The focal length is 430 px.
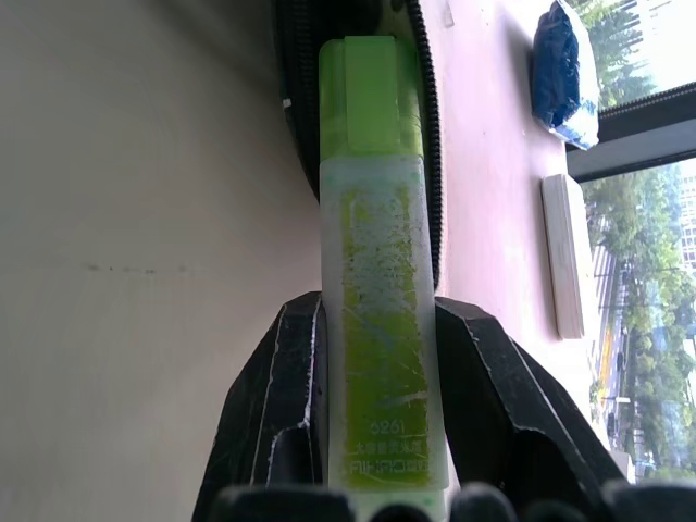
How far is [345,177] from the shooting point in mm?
97

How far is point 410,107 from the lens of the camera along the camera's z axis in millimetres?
102

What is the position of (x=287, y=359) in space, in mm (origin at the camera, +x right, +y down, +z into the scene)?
(-9, 16, 69)

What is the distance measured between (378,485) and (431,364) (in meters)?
0.025

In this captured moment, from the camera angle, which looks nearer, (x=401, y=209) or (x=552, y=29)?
(x=401, y=209)

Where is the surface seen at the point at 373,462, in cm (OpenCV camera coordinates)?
(0.6, 3.9, 8.2)

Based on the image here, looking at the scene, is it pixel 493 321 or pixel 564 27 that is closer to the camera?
pixel 493 321

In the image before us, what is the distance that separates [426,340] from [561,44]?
1.813 feet

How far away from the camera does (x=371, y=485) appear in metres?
0.082

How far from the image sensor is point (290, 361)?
6.8 centimetres

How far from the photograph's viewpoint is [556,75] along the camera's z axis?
50.7cm

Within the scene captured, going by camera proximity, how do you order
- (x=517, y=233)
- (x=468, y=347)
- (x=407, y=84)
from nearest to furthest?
(x=468, y=347) → (x=407, y=84) → (x=517, y=233)

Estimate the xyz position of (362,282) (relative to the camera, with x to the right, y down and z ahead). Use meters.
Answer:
(0.004, 0.004, 0.089)

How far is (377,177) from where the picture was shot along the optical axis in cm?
9.6

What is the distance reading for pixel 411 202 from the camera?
0.311ft

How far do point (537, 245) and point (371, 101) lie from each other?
460 millimetres

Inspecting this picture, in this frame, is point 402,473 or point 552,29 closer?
point 402,473

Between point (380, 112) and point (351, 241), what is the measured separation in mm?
33

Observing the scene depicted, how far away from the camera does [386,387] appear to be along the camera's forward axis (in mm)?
83

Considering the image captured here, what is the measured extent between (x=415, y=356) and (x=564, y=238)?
0.473m

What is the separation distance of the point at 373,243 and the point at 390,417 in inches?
1.39

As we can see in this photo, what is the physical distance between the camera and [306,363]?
0.223 ft

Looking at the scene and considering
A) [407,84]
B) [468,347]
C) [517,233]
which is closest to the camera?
[468,347]
